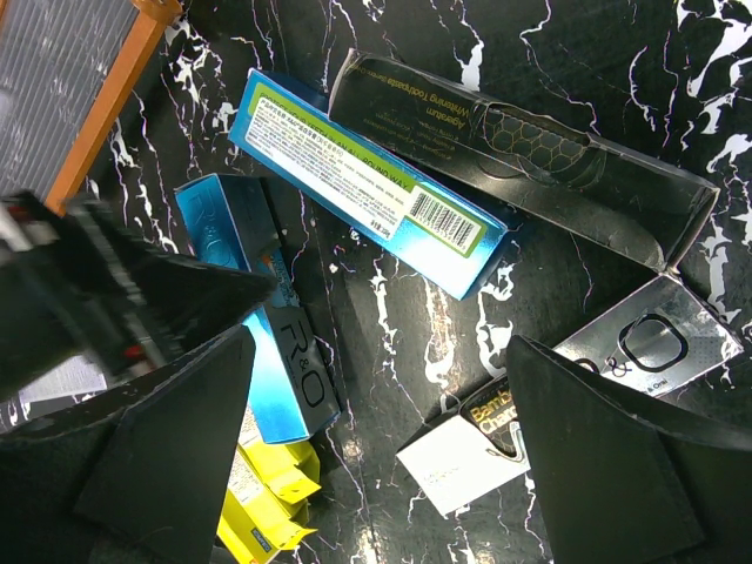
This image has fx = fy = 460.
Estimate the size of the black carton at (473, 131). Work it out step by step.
Actual size ≈ 18.8 cm
Opposite edges: (340, 70), (697, 233)
Size in pixels = √((697 - 340)² + (233 - 70)²) = 392 px
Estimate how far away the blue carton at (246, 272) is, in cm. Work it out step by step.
Actual size ≈ 18.4 cm
Opposite edges: (212, 175), (305, 439)
Size in pixels = √((305 - 212)² + (439 - 175)²) = 280 px
Depth = focal length × actual size / size in pixels = 460 × 18.4 / 280 = 30.2 cm
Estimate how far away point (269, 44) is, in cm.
32.1
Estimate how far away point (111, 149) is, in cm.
41.6
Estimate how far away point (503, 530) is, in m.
0.307
